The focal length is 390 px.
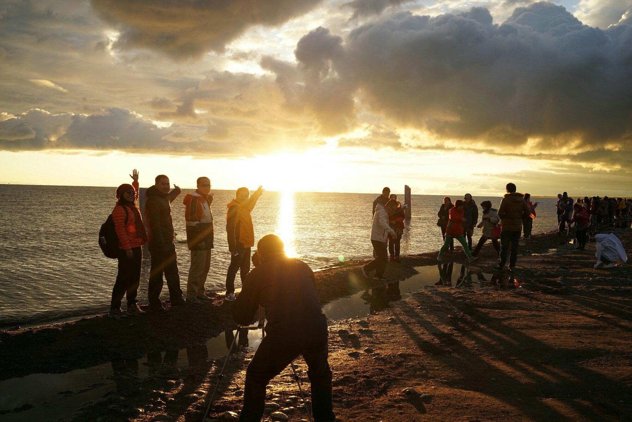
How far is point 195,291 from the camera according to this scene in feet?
25.7

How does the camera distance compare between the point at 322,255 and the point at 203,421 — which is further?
the point at 322,255

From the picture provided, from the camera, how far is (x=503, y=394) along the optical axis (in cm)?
428

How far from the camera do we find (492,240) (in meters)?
13.7

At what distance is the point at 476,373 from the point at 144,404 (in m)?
3.97

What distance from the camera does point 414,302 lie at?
871 cm

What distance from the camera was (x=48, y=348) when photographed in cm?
564

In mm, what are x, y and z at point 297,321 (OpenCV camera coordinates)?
(-153, 896, 3150)

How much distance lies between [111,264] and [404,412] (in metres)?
15.0

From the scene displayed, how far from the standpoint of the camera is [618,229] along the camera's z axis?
2828 centimetres

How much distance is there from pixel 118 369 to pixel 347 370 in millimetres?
3159

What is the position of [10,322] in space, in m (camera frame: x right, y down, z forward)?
(-6.72, 2.45, 8.50)

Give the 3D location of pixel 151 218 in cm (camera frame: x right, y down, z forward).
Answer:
(-286, 13, 672)

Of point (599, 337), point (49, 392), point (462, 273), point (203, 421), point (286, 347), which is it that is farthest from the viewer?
point (462, 273)

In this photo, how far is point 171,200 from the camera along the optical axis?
7.43 metres

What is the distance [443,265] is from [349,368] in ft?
30.3

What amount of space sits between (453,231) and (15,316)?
40.3ft

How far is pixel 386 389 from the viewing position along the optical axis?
181 inches

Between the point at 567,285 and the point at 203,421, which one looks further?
the point at 567,285

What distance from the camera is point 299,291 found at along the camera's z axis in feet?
10.6

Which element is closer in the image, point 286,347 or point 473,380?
point 286,347

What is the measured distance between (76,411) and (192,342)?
2.28 meters

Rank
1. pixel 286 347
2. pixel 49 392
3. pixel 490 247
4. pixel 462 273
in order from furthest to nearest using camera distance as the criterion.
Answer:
1. pixel 490 247
2. pixel 462 273
3. pixel 49 392
4. pixel 286 347
